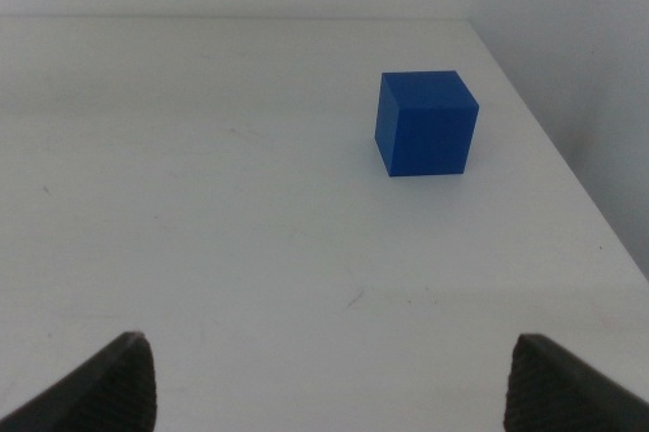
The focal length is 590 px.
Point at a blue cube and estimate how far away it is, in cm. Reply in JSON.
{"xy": [428, 107], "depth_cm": 35.3}
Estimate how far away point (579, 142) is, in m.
0.640
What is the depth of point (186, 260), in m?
0.321
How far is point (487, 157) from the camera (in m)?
0.409
